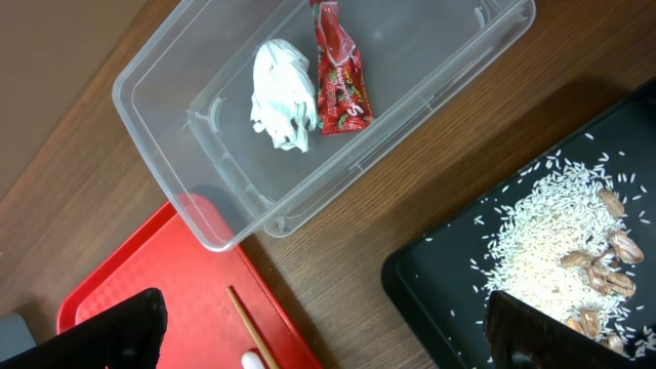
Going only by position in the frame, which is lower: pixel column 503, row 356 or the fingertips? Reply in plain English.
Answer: Pixel column 503, row 356 is lower in the frame.
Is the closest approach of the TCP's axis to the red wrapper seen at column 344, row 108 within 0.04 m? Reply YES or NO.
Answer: YES
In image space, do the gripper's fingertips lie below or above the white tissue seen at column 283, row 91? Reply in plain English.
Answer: In the picture, the gripper's fingertips are below the white tissue seen at column 283, row 91.
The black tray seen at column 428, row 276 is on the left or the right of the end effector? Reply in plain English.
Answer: Horizontally, the black tray seen at column 428, row 276 is offset from the gripper to the right.
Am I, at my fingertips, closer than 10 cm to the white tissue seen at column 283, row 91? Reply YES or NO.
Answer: NO
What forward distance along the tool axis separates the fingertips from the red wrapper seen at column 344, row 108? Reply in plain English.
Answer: Along the tool axis, the red wrapper seen at column 344, row 108 sits beyond the tool tip by 24.0 cm.
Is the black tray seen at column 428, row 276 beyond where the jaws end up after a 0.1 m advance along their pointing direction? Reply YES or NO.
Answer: YES
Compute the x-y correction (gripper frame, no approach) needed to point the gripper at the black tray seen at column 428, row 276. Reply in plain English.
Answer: To line the gripper up with the black tray seen at column 428, row 276 in its own frame, it should move 9.5 cm to the right and 13.3 cm down.
